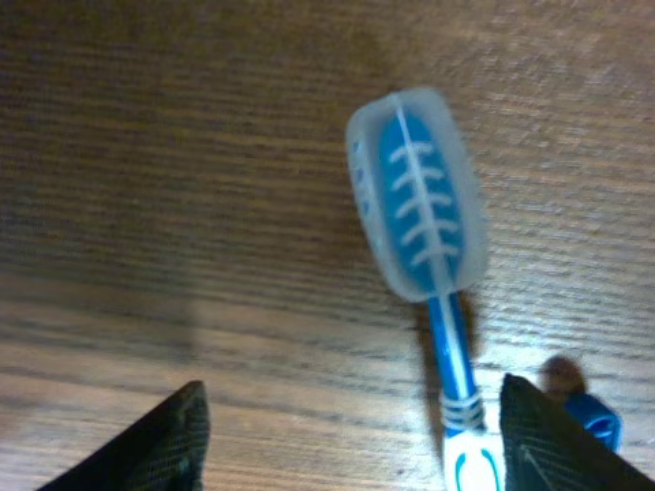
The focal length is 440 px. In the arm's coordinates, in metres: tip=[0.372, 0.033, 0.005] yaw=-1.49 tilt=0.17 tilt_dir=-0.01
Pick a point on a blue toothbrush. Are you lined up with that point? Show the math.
Blue toothbrush: pixel (414, 177)
Where the gripper would land: (337, 369)
Offset right in the image ≈ 0.012 m
Offset up in the image ≈ 0.049 m
Image right, in the arm's axes = (cos(yaw), sin(yaw)) = (cos(-1.49), sin(-1.49)) = (0.081, -0.997)
Image up, in the arm's axes = (-sin(yaw), cos(yaw)) = (0.997, 0.081)
Move = offset right * image right + offset up * image up = 0.012 * (0.081, -0.997) + 0.049 * (0.997, 0.081) = (0.050, -0.008) m
New position = tip + move = (0.372, 0.033) + (0.050, -0.008) = (0.422, 0.025) m
Length of the move = sqrt(0.050^2 + (-0.008)^2) = 0.051 m
Lined up (within 0.02 m)? 0.051 >= 0.02, so no
